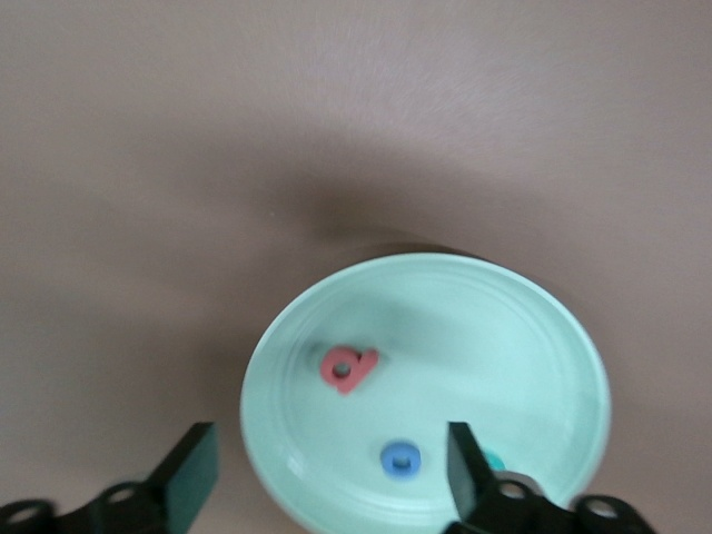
Camera distance of the spot at pixel [127, 503], in mm?

I'd say 103 millimeters.

Camera distance of the spot at pixel [184, 404], in mm?

I'd say 267 millimeters.

Camera distance of the spot at pixel [375, 223], in mm?

I'd say 225 millimeters.

Camera distance of the spot at pixel [49, 320], in mm?

I'd say 254 millimeters.

Camera distance of the spot at pixel [601, 401], in mm?

I'd say 222 millimeters.

Camera distance of the spot at pixel [626, 184], in mm?

I'd say 212 millimeters.

So how far away from us is the spot at pixel [537, 316] in this picture, in mm?

The camera is 222 millimeters from the spot at pixel [537, 316].

